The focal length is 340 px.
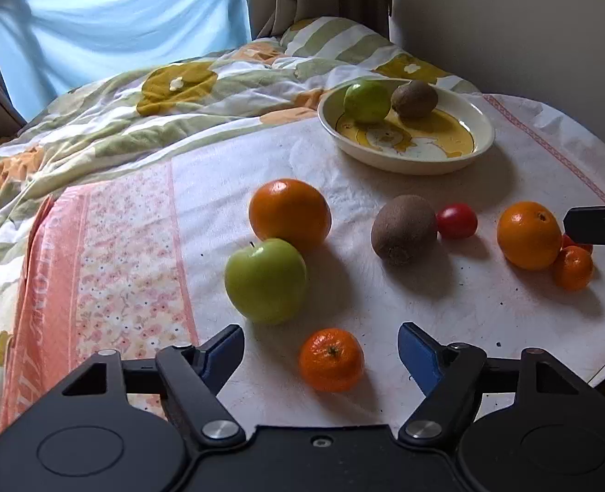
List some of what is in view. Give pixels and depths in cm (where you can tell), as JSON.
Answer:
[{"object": "kiwi", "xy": [414, 99], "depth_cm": 36.7}, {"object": "cherry tomato", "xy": [456, 220], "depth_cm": 25.9}, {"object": "green apple", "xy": [366, 100], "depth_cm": 35.7}, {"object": "wall", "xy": [535, 6], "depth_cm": 62.8}, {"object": "cream bowl", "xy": [475, 149]}]

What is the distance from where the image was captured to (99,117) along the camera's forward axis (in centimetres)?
86.5

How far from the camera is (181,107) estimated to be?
32.88 inches

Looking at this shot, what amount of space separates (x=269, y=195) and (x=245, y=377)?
12.5 cm

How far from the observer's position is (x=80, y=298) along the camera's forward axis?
0.850 ft

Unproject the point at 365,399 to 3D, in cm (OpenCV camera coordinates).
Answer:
(3.8, 9.4, 19.4)

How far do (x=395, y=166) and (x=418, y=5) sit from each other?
1236 millimetres

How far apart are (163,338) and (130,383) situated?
6.04 inches

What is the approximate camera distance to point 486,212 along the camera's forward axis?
29.1 centimetres

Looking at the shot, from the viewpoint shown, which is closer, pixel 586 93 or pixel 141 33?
pixel 586 93

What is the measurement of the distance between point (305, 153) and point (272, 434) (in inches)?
13.18

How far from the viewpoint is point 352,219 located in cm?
29.5

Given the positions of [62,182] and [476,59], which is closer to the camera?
[62,182]

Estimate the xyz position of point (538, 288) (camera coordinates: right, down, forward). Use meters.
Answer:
(0.191, 0.034, 0.230)

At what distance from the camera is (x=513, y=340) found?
8.10 inches

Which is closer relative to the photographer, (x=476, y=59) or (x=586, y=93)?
(x=586, y=93)

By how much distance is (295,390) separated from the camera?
20.2 cm

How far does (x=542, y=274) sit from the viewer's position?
0.238 m
